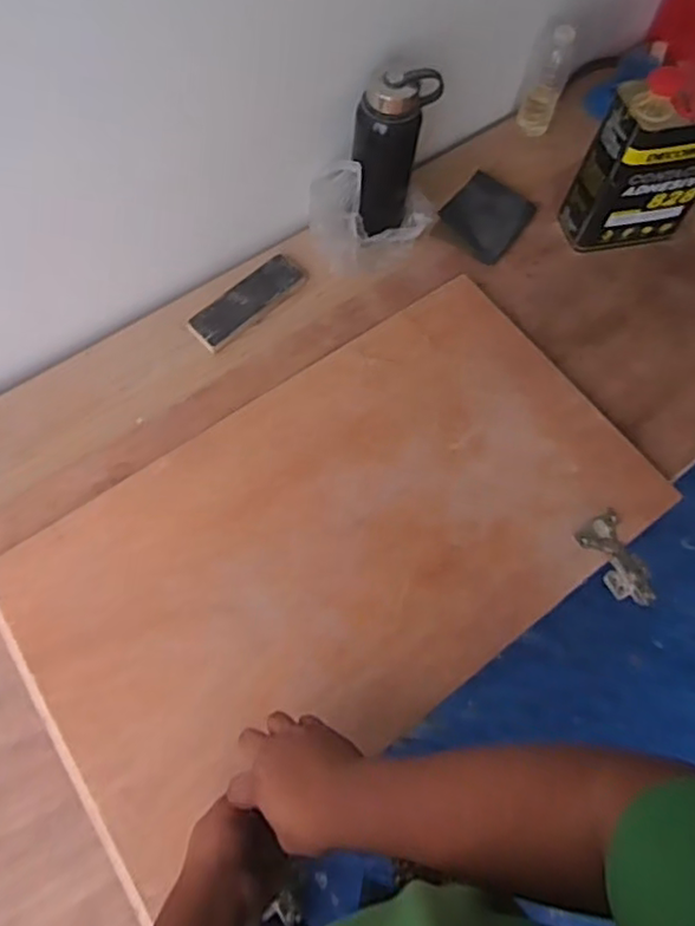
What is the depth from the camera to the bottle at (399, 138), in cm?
97.0
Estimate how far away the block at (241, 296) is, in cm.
100.2
